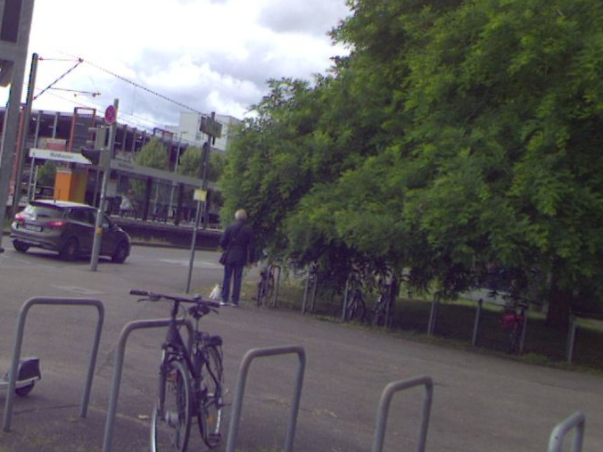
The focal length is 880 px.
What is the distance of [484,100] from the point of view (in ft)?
62.1

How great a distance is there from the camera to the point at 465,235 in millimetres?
15628

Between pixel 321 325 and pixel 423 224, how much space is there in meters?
2.53

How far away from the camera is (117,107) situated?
19988mm

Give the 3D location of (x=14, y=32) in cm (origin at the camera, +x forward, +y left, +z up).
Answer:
(721, 244, 160)

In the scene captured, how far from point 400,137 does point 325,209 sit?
118 inches

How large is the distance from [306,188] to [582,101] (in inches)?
228

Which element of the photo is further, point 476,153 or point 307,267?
point 307,267

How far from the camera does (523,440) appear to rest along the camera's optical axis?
29.6 ft

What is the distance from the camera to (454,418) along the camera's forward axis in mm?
9544

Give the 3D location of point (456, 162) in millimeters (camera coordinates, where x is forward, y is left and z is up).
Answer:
(16928, -2713, 1121)

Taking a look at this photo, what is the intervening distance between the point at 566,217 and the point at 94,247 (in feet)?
40.2

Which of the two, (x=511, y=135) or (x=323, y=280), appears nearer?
(x=511, y=135)

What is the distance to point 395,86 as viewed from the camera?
21161 millimetres

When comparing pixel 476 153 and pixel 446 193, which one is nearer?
pixel 446 193

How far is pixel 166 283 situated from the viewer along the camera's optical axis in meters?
19.9

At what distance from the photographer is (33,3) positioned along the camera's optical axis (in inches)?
280

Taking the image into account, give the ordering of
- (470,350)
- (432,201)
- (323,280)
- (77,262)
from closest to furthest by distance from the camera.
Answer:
(432,201)
(470,350)
(323,280)
(77,262)

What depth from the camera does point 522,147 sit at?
17.1 metres

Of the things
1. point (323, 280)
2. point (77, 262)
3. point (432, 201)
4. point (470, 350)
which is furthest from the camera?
point (77, 262)

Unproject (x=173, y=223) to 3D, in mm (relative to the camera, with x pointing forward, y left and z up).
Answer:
(52446, 7713, 143)

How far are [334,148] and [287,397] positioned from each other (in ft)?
36.1

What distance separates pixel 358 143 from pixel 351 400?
11.2 metres
